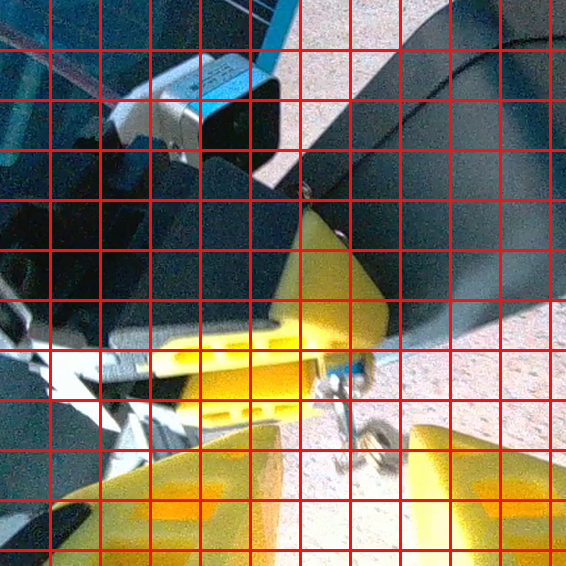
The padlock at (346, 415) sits 6 centimetres from the gripper's fingertips.
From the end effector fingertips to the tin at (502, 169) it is 7 centimetres.
